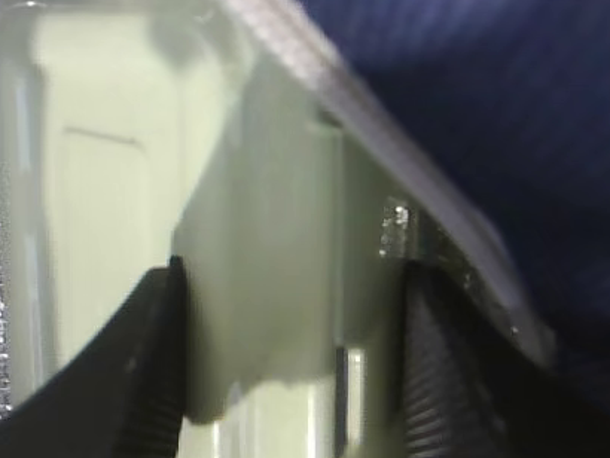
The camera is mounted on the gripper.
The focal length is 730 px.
Check: the surface at (109, 409) nearer than 5 cm to camera? -> No
How far is the surface at (204, 433) from where the picture was taken? -> 11.0 cm
Camera-to-surface at (429, 269) range? -> 11.2 cm
